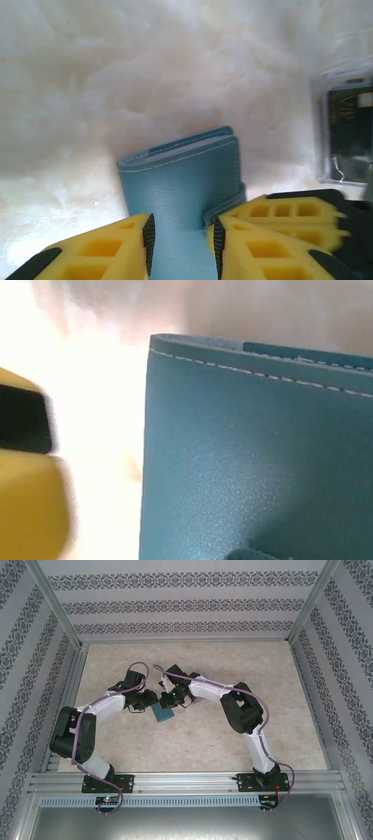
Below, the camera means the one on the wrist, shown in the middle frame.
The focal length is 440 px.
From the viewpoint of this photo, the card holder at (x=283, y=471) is 3 inches away.
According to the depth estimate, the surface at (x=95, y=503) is 6 inches from the camera.
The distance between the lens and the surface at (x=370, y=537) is 3 inches.
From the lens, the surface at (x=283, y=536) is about 3 inches away.
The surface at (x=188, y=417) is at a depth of 4 inches.
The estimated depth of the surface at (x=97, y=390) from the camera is 6 inches.
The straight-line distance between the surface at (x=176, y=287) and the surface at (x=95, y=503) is 3 inches.
